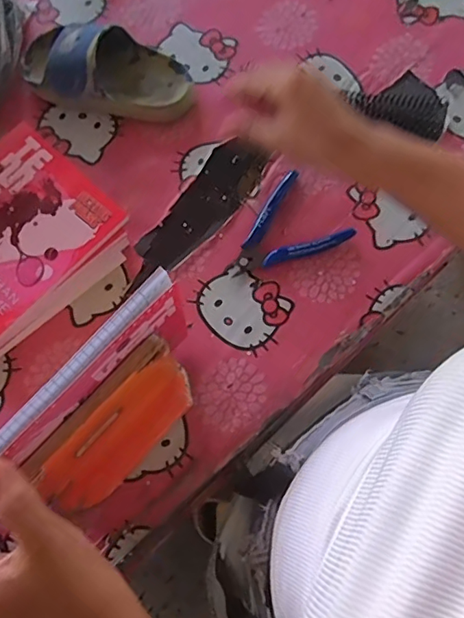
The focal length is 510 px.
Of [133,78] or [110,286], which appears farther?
[133,78]

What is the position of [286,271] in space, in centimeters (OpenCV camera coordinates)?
(5.1, -3.5, 48.9)

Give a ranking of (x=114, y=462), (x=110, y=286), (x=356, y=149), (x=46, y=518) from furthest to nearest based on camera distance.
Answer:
(x=110, y=286) → (x=114, y=462) → (x=356, y=149) → (x=46, y=518)

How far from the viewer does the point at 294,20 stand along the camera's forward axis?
577 mm

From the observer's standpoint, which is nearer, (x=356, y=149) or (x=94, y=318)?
(x=356, y=149)

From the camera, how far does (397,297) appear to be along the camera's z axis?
0.48 m

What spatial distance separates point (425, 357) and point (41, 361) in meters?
1.18

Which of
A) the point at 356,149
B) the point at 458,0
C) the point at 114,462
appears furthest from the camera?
the point at 458,0

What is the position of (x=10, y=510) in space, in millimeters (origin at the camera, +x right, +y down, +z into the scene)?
(-111, 101, 244)

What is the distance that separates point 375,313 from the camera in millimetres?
482

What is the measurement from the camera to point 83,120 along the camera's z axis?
53.5 centimetres

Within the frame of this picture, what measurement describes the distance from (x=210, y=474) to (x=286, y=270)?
201mm

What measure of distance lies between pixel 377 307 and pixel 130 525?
29.5 centimetres

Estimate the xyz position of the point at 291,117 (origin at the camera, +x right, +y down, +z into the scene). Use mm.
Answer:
(45, -145, 396)

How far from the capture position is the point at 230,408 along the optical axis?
45.0 cm

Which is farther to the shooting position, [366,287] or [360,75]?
[360,75]

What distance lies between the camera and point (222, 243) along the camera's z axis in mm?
496

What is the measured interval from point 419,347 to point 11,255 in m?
1.19

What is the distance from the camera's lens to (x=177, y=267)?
1.603 ft

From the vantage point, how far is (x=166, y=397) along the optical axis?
448 millimetres

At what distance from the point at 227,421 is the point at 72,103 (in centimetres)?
36.6

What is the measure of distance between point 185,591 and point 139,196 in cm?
96.2

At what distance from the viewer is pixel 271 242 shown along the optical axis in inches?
19.73
